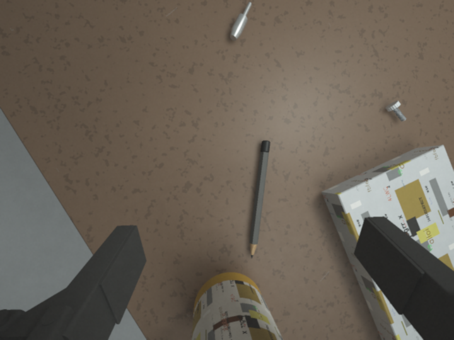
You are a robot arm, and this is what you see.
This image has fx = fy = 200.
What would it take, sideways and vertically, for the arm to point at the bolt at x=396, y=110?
17.3 cm right / 4.2 cm up

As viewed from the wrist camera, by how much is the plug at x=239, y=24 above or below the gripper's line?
12.1 cm up

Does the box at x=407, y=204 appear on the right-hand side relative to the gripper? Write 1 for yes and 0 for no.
1

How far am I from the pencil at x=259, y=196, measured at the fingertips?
10.0 cm

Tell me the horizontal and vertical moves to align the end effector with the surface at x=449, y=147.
24.7 cm right / 0.1 cm up

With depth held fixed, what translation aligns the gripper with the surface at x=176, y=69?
5.9 cm left / 8.1 cm up

